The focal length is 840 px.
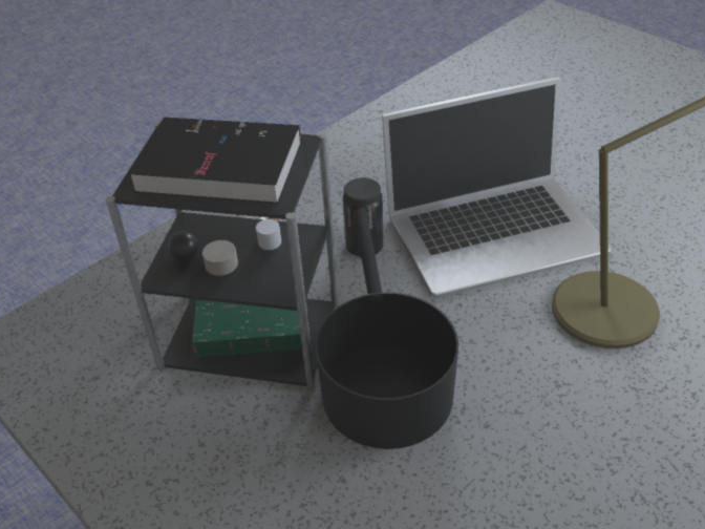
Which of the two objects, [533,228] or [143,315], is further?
[533,228]

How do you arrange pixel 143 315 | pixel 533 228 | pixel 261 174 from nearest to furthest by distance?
pixel 261 174, pixel 143 315, pixel 533 228

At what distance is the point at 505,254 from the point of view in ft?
4.759

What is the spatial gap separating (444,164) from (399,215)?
4.84 inches

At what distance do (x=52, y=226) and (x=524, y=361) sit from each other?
5.925 ft

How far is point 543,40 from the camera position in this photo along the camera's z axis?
79.06 inches

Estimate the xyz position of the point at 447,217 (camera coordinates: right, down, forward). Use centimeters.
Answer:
(17.1, -8.4, 152.7)

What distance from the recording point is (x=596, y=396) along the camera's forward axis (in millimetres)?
1238

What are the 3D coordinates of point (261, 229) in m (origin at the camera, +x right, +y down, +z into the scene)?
(-0.133, -0.052, 1.232)

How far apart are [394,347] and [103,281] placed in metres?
0.532

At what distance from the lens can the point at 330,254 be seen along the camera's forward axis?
4.301ft

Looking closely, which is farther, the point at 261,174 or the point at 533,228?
the point at 533,228

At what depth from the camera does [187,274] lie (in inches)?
47.77

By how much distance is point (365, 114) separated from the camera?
1.810 meters

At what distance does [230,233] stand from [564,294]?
54.3 cm

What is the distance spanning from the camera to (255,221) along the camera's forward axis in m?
1.294

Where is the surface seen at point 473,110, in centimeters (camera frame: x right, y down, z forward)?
(21.0, -26.7, 146.9)

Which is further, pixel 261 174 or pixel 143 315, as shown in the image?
pixel 143 315

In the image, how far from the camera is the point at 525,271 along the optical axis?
1.419 m

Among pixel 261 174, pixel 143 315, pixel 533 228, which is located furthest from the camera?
pixel 533 228

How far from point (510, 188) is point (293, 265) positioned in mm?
631

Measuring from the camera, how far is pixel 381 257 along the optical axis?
147.6 cm

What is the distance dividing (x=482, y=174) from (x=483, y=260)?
19.1 cm
